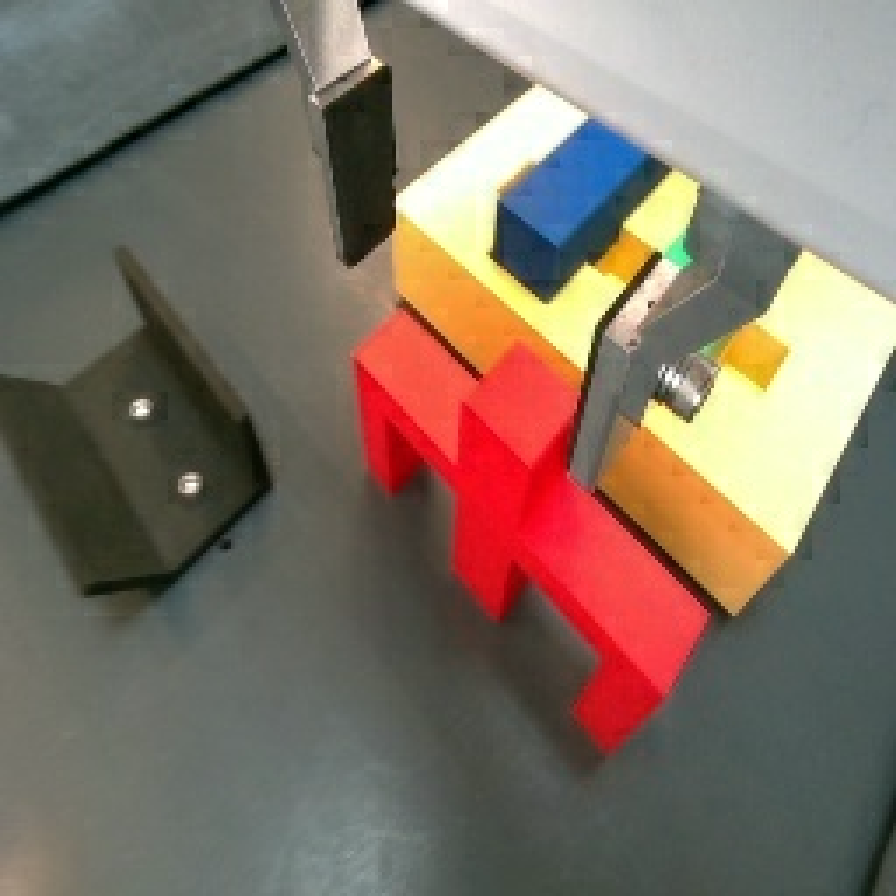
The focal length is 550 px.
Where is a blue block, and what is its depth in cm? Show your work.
Position in the image: (568, 211)
Edge pixels: (536, 168), (610, 242)
Apparent size = √((610 - 536)² + (242 - 168)²) = 105 px
Actual size ≈ 5.0 cm
Distance from the camera = focal length × actual size / apparent size = 550 × 5.0 / 105 = 26.2 cm
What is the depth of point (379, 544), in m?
0.27
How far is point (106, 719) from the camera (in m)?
0.23
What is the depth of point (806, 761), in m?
0.23
